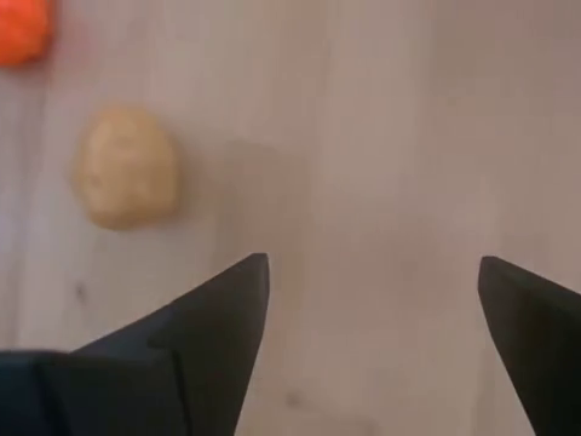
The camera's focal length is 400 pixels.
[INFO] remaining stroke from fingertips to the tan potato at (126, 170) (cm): 6.7
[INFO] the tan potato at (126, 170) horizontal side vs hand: left
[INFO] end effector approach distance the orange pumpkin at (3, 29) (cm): 9.7
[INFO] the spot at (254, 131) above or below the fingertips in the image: above
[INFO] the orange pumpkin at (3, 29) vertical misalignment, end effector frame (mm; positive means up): 72
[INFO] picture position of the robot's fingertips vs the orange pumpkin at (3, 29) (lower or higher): lower
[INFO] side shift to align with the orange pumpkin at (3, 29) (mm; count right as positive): -162
